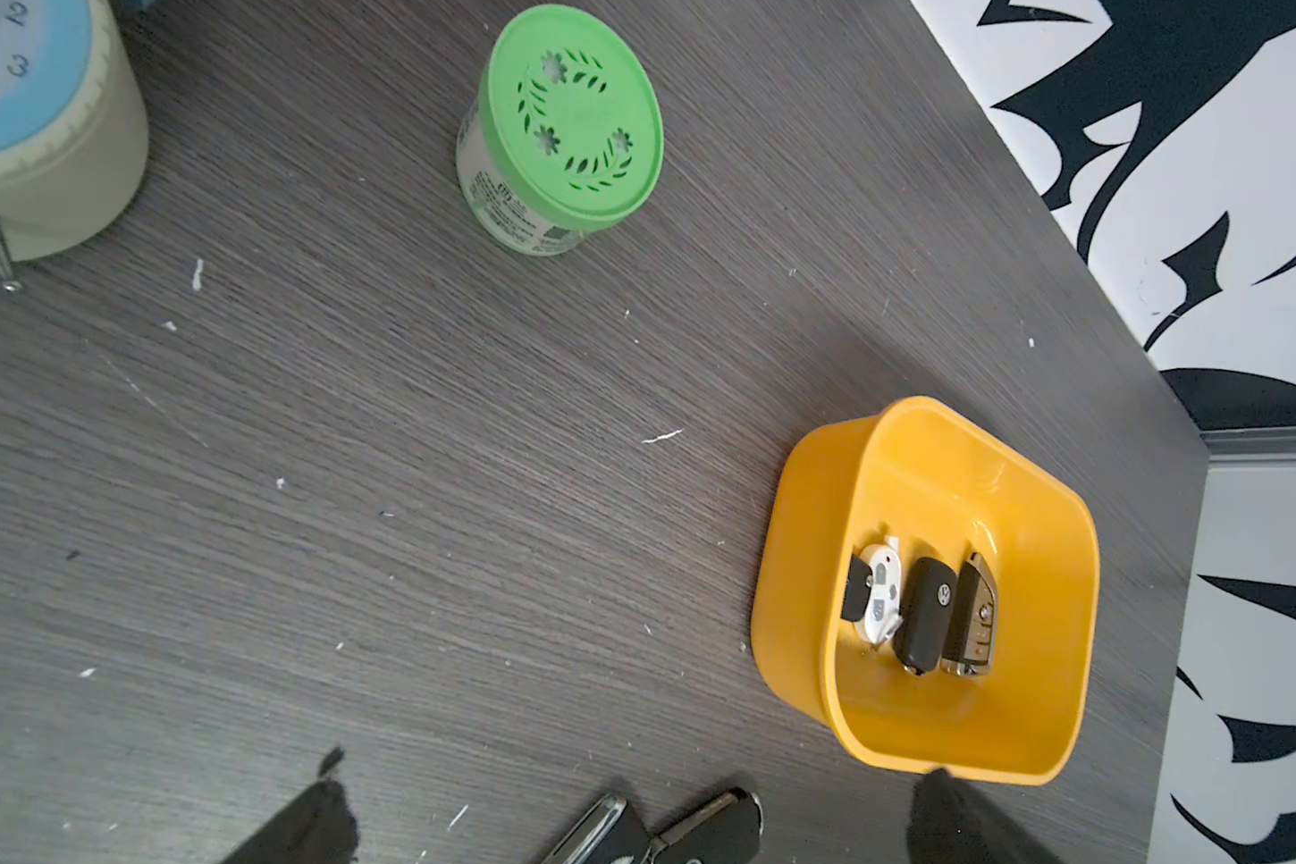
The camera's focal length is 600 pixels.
In this image, the depth of the yellow storage box is roughly 28.9 cm.
The real width of the green-lidded jar is roughly 6.9 cm.
